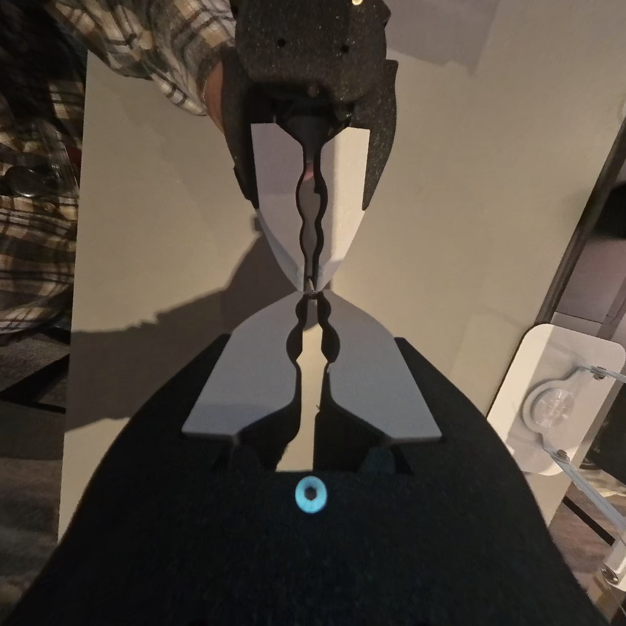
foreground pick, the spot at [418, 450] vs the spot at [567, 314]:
The spot at [418, 450]
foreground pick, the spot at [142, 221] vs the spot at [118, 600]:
The spot at [118, 600]
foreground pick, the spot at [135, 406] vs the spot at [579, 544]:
The spot at [135, 406]
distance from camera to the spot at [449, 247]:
32.9 centimetres
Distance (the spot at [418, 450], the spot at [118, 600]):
5.8 centimetres
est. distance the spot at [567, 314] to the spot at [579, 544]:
210.2 centimetres
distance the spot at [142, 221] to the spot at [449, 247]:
36.6 centimetres
